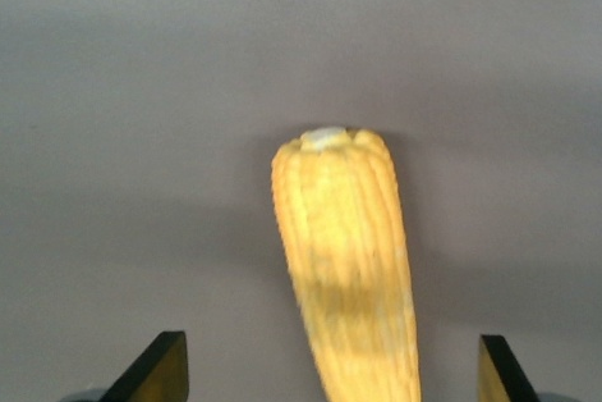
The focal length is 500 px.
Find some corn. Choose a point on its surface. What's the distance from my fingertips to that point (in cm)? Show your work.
Where the fingertips would meet: pixel (337, 346), depth ≈ 16.4 cm
Corn: pixel (336, 202), depth ≈ 18.5 cm
Ahead = object depth − fingertip depth = 18.5 − 16.4 = 2.1 cm
Right of the fingertips ≈ -0.2 cm
Down from the fingertips ≈ -4.6 cm
Total distance = √(ahead² + right² + down²) = √(2.1² + (-0.2)² + (-4.6)²) = 5.1 cm
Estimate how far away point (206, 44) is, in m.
0.21
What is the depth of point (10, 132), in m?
0.23
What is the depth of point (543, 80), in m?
0.21
